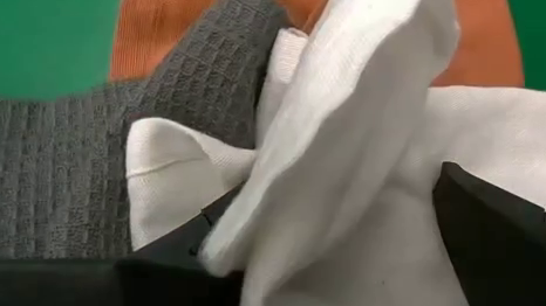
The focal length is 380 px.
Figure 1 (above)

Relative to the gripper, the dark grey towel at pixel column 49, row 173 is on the left.
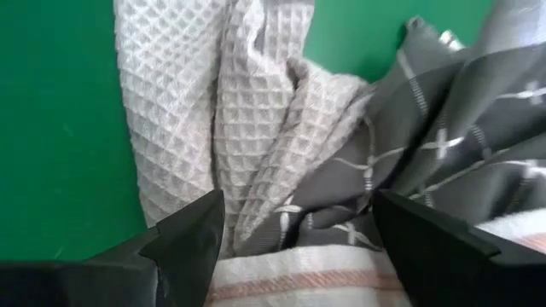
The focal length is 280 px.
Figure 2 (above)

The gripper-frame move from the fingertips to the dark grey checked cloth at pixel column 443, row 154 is 53 mm to the right, 19 mm up and 3 mm forward.
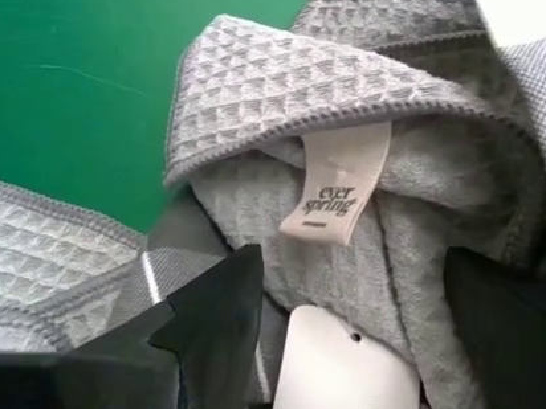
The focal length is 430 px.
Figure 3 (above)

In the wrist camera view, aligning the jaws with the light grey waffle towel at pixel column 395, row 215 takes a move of 8 mm to the right and 11 mm up.
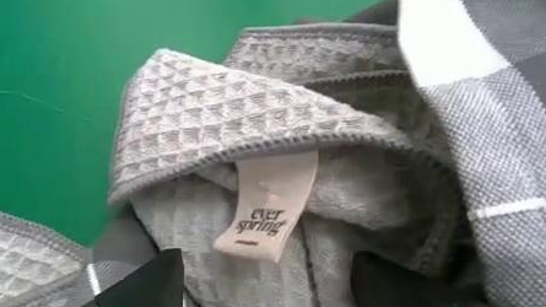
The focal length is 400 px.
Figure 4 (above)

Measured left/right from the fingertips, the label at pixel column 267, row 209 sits 2 mm to the left.
